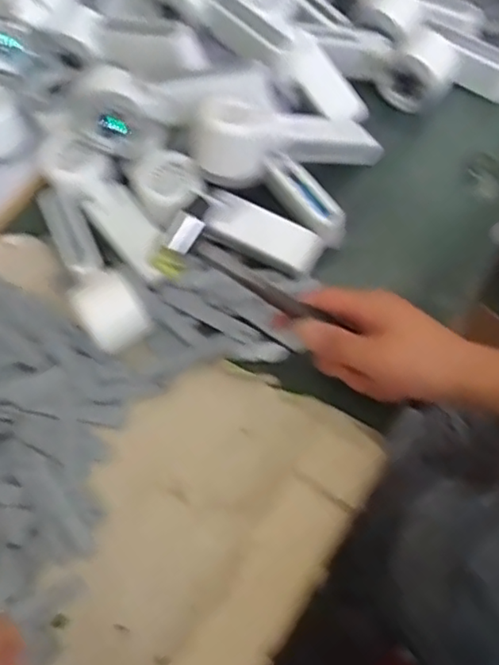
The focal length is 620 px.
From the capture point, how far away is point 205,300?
0.529 metres

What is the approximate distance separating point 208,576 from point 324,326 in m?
0.195

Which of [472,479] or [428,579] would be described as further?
[472,479]

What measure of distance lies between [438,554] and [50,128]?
0.538 meters

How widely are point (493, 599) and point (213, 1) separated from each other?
0.583 metres

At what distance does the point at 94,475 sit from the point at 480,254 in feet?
1.214

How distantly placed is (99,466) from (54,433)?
4.6cm

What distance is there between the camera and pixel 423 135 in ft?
1.916

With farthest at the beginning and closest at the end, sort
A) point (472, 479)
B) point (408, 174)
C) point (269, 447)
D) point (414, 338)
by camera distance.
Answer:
point (472, 479) > point (408, 174) > point (269, 447) > point (414, 338)

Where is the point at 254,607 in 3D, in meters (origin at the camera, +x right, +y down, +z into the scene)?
(0.003, 0.189, 0.422)

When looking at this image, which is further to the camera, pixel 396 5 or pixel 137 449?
pixel 396 5

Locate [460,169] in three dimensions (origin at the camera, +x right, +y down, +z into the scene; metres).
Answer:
(0.195, -0.150, 0.561)

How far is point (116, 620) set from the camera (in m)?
0.433

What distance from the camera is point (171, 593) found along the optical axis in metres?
0.434

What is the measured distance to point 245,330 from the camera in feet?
1.690

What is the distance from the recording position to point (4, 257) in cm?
57.6

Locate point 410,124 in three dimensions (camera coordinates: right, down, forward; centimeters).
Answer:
(15.7, -20.2, 59.4)

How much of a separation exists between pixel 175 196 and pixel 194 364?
14.7 cm

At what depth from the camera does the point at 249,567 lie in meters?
0.434

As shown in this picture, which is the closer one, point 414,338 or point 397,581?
point 414,338

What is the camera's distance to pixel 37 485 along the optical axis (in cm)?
47.1

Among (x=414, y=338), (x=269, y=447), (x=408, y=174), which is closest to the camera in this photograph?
(x=414, y=338)

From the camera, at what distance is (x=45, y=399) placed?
1.644 ft
